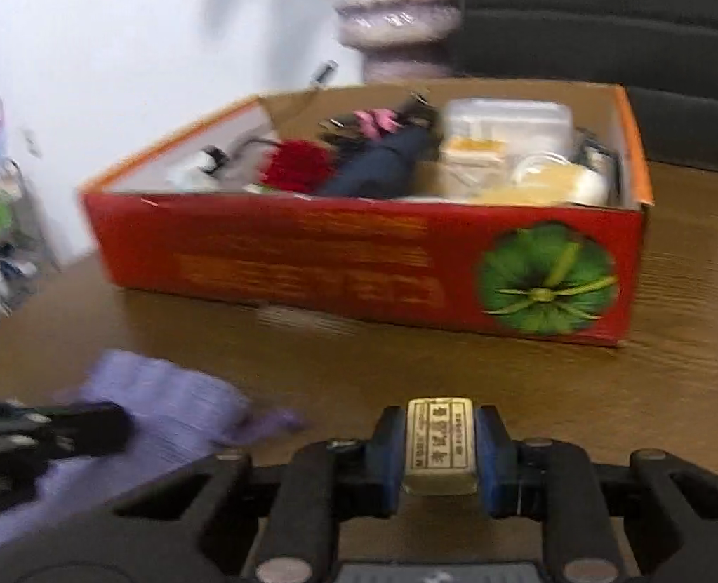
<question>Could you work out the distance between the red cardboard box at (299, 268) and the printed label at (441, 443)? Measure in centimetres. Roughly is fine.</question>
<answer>approx 15 cm</answer>
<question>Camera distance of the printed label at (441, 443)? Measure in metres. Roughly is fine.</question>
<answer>It's about 0.12 m away.</answer>
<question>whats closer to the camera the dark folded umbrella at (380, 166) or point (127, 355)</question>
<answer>Point (127, 355) is closer.</answer>
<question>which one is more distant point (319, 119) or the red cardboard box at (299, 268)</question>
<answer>Point (319, 119), by depth.</answer>
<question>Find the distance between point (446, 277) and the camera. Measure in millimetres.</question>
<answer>219 mm, roughly.</answer>
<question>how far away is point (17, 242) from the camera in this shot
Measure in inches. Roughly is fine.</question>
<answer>It's 62 in away.</answer>
